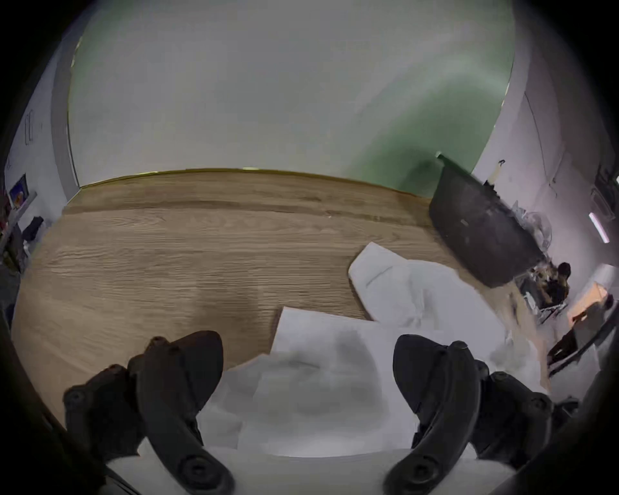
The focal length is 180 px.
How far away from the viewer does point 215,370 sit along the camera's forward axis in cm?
7.2

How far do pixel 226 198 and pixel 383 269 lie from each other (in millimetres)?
231

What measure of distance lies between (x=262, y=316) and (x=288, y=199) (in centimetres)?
18.6

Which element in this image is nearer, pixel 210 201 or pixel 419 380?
pixel 419 380

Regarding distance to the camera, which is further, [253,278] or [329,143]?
[329,143]

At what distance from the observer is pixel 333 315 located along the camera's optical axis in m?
0.152

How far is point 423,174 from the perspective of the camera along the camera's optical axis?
42.6 centimetres

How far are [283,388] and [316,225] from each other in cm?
19.5

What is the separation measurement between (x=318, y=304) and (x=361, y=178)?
1.099 feet

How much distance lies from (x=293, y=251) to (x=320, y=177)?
0.223m

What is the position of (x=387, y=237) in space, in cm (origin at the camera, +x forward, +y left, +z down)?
(27.3, -12.3, -1.7)

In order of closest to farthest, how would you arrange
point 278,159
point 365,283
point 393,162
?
point 365,283
point 278,159
point 393,162

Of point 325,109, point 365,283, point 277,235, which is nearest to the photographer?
point 365,283

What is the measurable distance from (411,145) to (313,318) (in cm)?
44.0

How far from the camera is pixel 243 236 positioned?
20.0cm

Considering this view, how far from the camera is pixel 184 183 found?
24.3 centimetres

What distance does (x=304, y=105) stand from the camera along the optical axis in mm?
252

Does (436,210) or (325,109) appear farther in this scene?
(436,210)

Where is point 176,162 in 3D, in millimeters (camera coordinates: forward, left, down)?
(252, 241, -156)

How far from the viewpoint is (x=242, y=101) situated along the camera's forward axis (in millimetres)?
219

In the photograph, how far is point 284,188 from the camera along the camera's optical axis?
29.7 cm

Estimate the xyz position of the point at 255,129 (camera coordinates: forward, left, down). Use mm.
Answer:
(262, 92, -204)

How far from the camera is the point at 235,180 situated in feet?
0.917
